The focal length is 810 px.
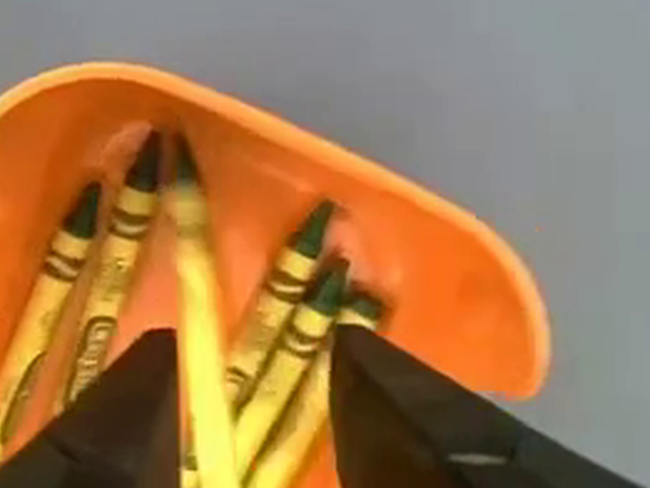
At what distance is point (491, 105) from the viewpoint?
7.45 inches

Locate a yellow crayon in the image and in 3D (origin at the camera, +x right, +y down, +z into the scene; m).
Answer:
[202, 392], at (-0.029, 0.035, 0.192)

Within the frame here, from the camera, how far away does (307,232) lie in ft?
0.609

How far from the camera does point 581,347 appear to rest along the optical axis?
206mm

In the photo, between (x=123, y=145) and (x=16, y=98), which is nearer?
(x=16, y=98)

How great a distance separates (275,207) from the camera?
186mm

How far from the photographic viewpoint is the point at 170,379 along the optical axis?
0.088 meters

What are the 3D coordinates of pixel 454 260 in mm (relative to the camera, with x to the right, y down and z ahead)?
(24, 3, 162)

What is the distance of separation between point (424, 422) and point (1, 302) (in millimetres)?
127

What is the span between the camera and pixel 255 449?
19.4 cm

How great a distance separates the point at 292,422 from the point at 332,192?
2.15 inches

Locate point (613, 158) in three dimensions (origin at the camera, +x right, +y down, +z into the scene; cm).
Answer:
(6.3, -1.9, 19.4)

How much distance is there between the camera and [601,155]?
0.194 m

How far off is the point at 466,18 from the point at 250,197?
6.1 cm

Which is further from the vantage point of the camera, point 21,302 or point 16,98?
point 21,302

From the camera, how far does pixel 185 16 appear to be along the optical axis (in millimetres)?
179

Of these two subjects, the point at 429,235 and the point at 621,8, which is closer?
the point at 429,235

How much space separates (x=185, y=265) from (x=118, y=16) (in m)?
0.059
